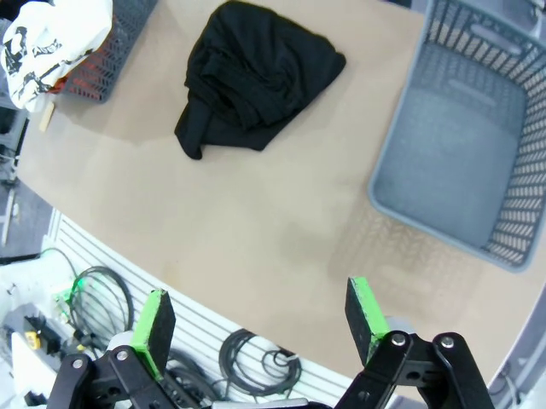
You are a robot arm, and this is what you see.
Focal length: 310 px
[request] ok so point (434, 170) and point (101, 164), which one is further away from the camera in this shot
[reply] point (101, 164)
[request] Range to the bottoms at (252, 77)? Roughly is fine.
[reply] roughly 0.43 m
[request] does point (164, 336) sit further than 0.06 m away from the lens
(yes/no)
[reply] yes
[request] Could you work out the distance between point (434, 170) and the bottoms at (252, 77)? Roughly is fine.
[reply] roughly 0.30 m
